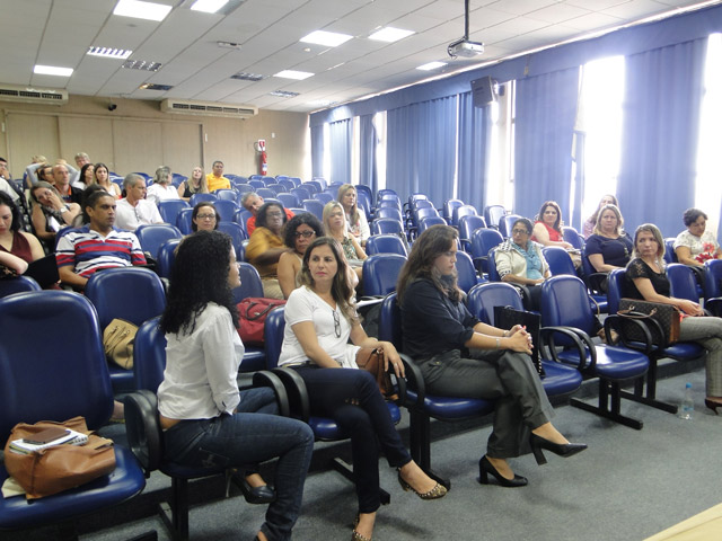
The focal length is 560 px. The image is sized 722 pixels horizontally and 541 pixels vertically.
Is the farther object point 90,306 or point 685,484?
point 685,484

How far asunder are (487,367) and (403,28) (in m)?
6.03

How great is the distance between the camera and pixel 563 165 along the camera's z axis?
26.9 ft

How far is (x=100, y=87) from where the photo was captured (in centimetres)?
1195

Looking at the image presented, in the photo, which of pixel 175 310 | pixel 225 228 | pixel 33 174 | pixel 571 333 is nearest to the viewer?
pixel 175 310

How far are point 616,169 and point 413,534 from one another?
671cm

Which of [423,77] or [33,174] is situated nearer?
[33,174]

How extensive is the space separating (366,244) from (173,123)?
449 inches

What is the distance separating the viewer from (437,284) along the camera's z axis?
2.63 metres

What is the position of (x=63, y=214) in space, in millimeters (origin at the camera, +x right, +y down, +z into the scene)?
(-2643, -496, 4957)

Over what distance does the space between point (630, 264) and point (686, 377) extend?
3.50ft

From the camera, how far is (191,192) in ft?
26.0

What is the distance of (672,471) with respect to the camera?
105 inches

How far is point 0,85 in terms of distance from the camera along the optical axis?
11492 millimetres

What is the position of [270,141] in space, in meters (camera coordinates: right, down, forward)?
(-2.56, -3.64, 15.70)

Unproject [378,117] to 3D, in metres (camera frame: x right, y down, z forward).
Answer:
(0.41, -3.55, 12.96)

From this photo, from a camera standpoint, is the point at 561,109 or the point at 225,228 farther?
the point at 561,109

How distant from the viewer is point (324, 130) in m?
15.2

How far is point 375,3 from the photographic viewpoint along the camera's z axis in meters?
6.32

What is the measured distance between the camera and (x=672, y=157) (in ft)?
22.1

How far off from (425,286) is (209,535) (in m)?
1.37

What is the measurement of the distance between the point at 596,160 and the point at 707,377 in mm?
5080

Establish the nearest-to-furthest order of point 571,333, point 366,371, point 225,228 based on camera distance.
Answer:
point 366,371 → point 571,333 → point 225,228
